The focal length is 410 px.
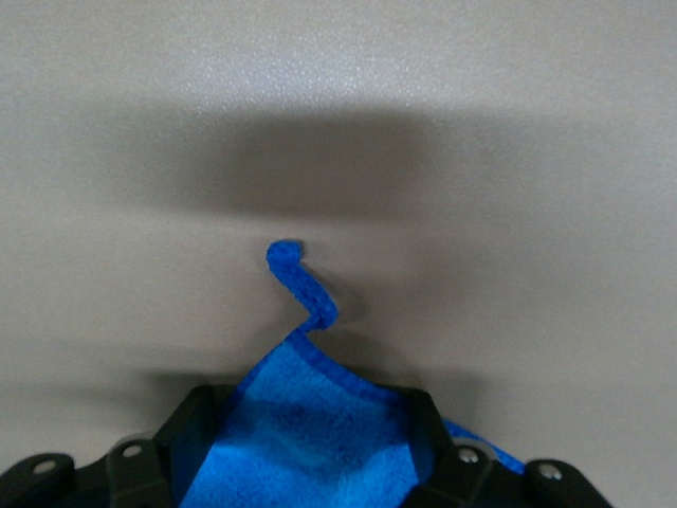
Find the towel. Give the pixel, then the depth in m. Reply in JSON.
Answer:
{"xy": [307, 445], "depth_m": 0.134}

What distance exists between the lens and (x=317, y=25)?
0.12 meters

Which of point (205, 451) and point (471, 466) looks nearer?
point (471, 466)

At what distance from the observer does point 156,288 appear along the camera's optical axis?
0.447ft

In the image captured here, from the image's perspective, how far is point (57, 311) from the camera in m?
0.14

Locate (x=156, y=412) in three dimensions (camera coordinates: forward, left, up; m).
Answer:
(0.149, 0.068, -0.058)

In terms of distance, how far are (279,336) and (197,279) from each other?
3.3 cm

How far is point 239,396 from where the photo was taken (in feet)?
0.44

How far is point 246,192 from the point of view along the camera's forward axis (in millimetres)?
128

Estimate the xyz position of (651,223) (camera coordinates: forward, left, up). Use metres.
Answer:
(0.129, -0.099, 0.010)

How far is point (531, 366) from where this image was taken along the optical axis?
14.3 cm

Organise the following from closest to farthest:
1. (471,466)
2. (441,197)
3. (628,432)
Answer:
(471,466), (441,197), (628,432)

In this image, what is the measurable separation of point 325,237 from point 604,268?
9.2 centimetres

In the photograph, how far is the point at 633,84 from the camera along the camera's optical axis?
11.8 centimetres

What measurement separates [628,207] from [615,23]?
54 mm

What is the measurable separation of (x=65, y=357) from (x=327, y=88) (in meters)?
0.13

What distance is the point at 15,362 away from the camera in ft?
0.47

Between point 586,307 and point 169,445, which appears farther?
point 586,307
